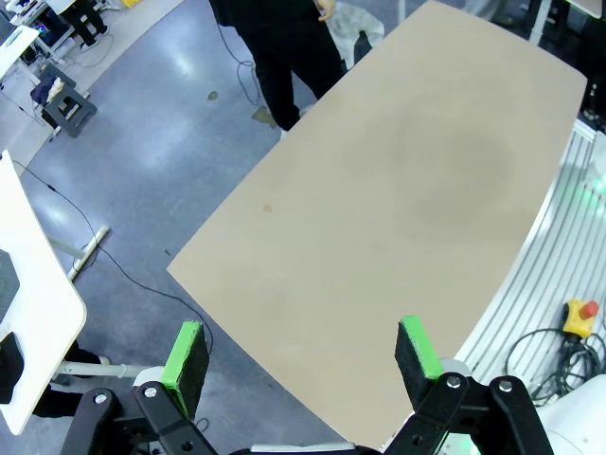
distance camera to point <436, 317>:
61cm
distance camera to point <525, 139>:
70cm
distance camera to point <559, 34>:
175cm
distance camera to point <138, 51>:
271cm
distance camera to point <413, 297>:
63cm
